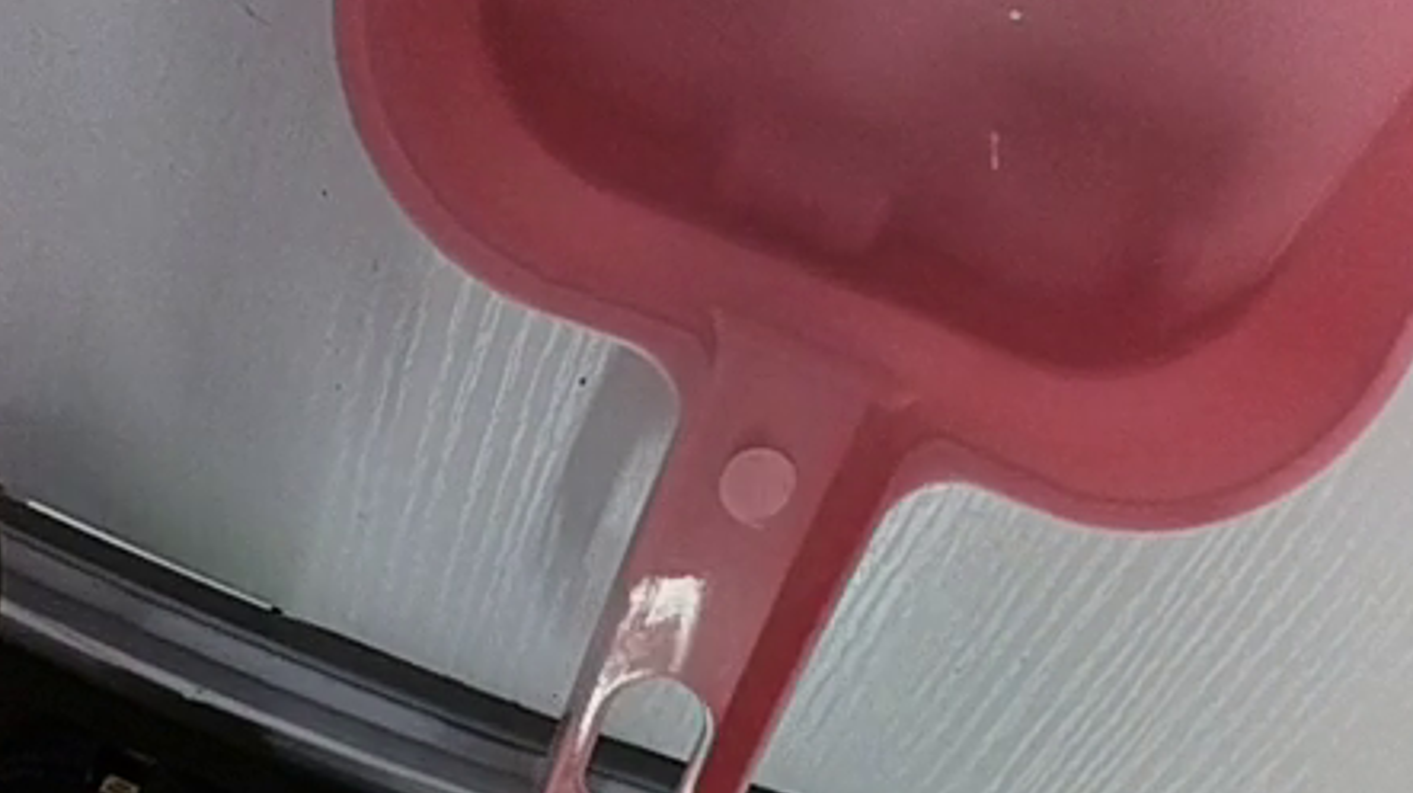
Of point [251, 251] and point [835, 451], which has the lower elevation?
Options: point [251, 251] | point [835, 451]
point [251, 251]
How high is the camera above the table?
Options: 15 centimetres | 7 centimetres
15 centimetres
